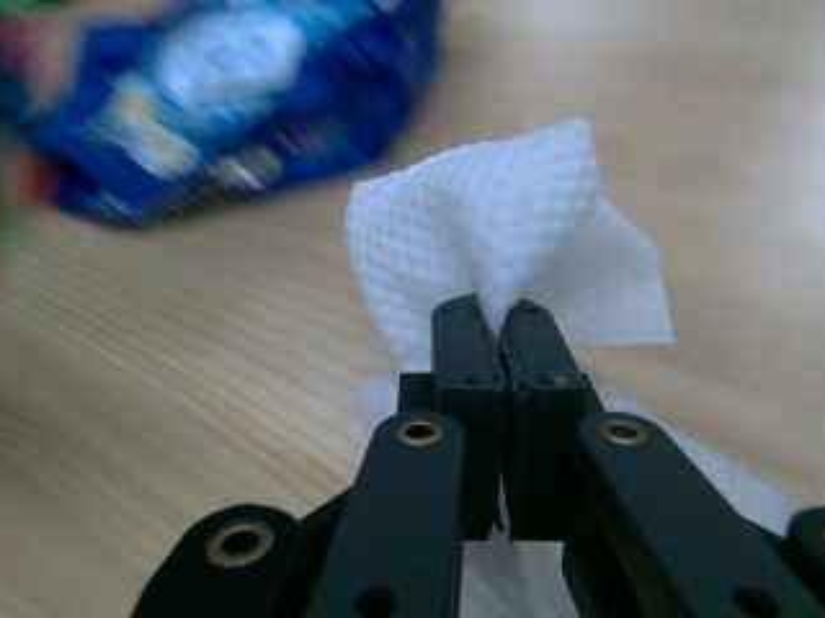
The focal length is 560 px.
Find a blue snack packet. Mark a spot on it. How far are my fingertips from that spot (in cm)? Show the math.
Where the fingertips would meet: at (483, 341), depth ≈ 11.2 cm
Blue snack packet: at (241, 96), depth ≈ 25.2 cm
Forward = object depth - fingertip depth = 25.2 - 11.2 = 14.0 cm
Right of the fingertips ≈ -9.8 cm
Down from the fingertips ≈ -10.2 cm
Straight-line distance = sqrt(forward^2 + right^2 + down^2) = sqrt(14.0^2 + (-9.8)^2 + (-10.2)^2) = 19.9 cm
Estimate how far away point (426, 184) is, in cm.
13.8
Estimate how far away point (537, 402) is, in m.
0.075
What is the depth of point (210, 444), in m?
0.170
